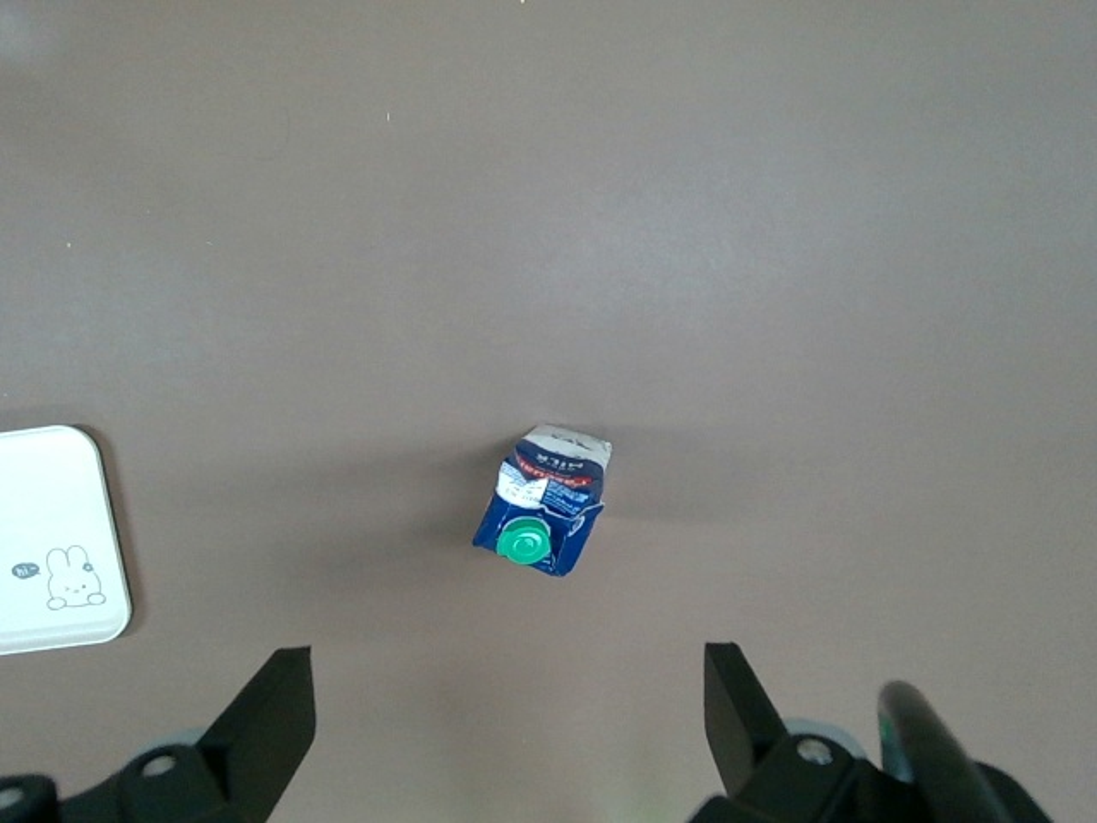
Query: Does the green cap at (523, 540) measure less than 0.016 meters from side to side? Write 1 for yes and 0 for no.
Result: 0
